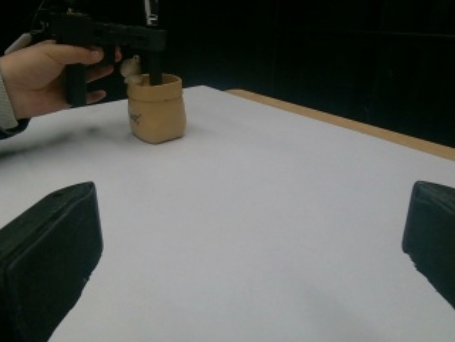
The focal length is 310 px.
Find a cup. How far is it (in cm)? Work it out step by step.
Position in the image: (155, 101)
Endpoints: (155, 86), (159, 143)
Apparent size = √((159 - 155)² + (143 - 86)²) = 57 px
Actual size ≈ 7.4 cm
Depth = focal length × actual size / apparent size = 310 × 7.4 / 57 = 40.2 cm
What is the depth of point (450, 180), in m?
0.323
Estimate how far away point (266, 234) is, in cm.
24.8
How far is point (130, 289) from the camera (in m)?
0.199
